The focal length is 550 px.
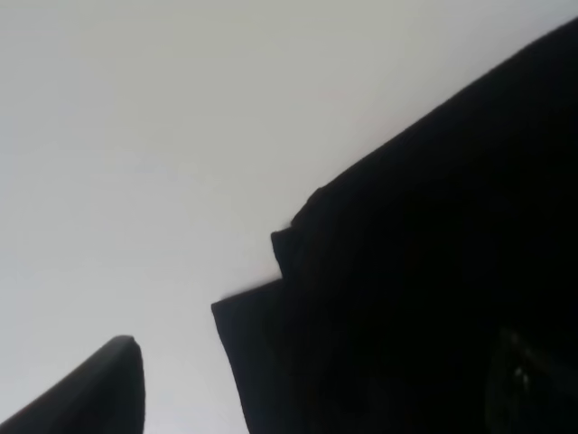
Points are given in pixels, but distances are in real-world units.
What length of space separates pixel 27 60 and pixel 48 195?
2.37 inches

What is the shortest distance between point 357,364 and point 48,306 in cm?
12.8

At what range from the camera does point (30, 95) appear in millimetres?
235

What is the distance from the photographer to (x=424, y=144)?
18.3 cm

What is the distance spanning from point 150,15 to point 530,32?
0.475 ft

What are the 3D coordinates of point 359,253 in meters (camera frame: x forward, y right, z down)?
(0.187, 0.022, 0.011)

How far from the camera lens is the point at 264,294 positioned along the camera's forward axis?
7.83 inches

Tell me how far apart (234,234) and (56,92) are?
100 mm

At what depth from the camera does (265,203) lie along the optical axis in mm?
207

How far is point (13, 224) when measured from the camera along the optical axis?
23.2cm

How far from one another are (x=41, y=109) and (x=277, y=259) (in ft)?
0.399

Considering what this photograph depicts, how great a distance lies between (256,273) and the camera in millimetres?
206

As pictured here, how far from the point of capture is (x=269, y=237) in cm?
20.6

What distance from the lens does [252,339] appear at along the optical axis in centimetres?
19.7

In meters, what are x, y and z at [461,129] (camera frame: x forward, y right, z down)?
(0.180, 0.055, -0.030)

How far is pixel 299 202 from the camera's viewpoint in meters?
0.204

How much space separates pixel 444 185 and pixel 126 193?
0.124m

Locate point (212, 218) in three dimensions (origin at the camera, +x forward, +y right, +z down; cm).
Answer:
(21.2, -3.2, -0.1)
